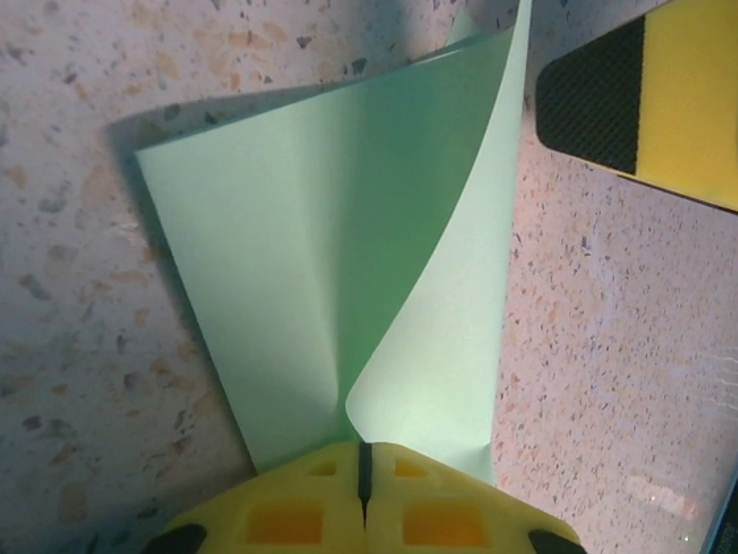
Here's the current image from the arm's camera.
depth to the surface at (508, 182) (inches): 4
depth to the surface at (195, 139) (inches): 3
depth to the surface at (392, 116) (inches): 4
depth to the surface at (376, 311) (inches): 4
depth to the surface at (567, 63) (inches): 4
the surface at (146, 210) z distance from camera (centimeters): 7
